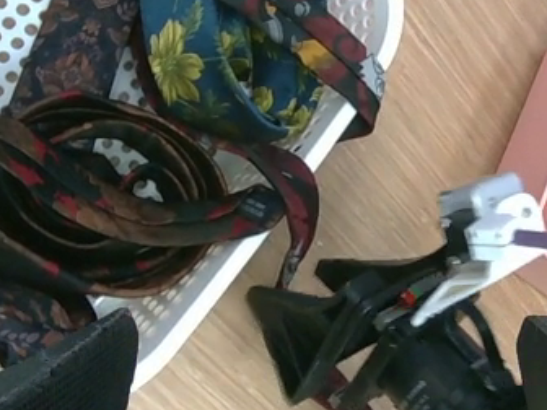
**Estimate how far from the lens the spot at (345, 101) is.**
0.389 m

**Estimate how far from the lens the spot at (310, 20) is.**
0.371 m

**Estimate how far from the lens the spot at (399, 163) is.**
0.505 m

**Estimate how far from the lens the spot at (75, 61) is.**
0.400 m

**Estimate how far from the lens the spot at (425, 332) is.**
0.317 m

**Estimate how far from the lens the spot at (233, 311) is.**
0.442 m

